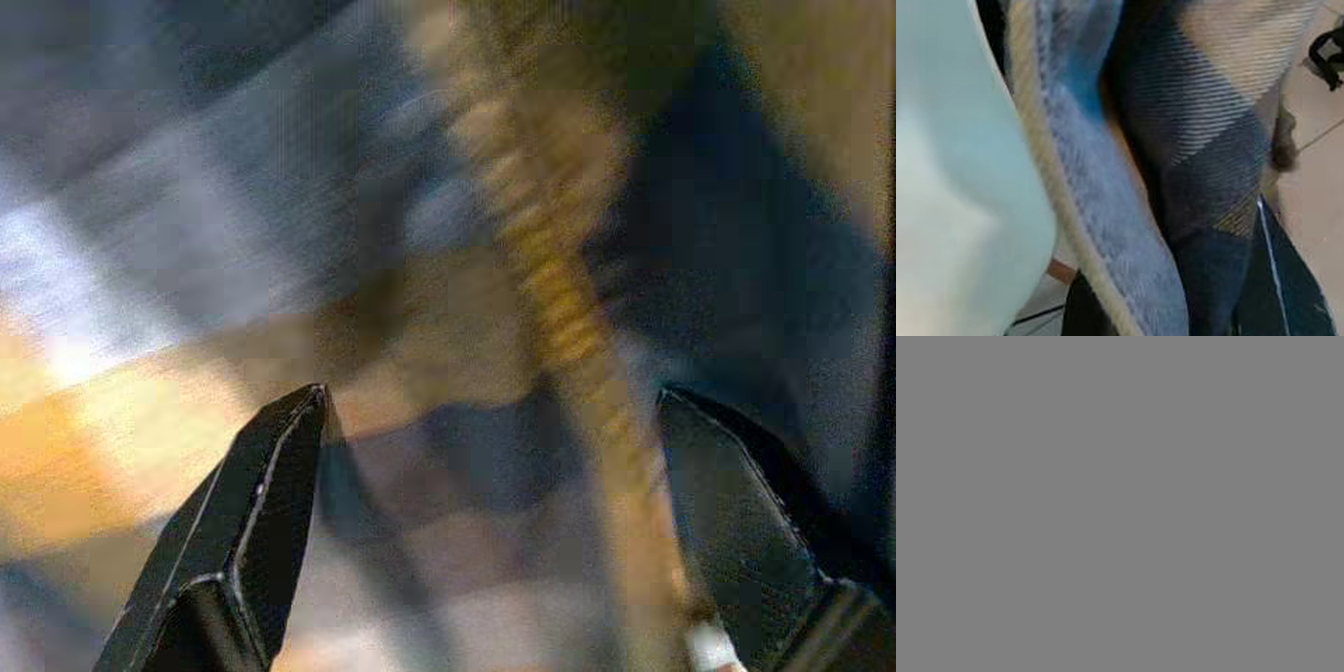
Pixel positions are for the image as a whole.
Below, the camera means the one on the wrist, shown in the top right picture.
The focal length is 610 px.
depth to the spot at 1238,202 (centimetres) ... 6.6
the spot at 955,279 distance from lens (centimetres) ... 89.1
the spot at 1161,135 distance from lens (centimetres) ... 6.5
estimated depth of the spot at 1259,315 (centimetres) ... 7.0
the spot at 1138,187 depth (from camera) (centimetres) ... 6.6
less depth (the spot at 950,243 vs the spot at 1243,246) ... spot at 1243,246
